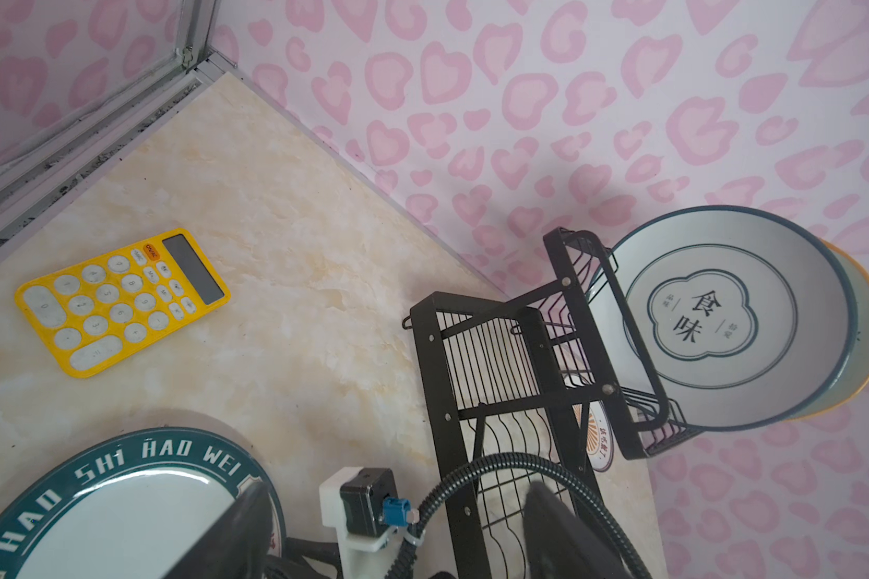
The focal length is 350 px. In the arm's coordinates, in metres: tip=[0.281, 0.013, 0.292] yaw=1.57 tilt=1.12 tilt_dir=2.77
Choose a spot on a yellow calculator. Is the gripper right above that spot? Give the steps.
Yellow calculator: at (121, 301)
Where the gripper would land: (187, 518)
Gap right in the image ~ -0.095 m
Gap up in the image ~ 0.156 m
Image right, in the arm's axes = (cos(yaw), sin(yaw)) = (cos(1.57), sin(1.57)) = (0.001, 1.000)
Image up, in the arm's axes = (-sin(yaw), cos(yaw)) = (-1.000, 0.001)
Move = gap right * image right + gap up * image up = -0.095 * (0.001, 1.000) + 0.156 * (-1.000, 0.001) = (-0.156, -0.095) m
New position = tip + move = (0.281, 0.013) + (-0.156, -0.095) = (0.125, -0.082) m
Distance to move = sqrt((-0.156)**2 + (-0.095)**2) = 0.183 m
Lined up (within 0.02 m)? 0.183 >= 0.02, so no
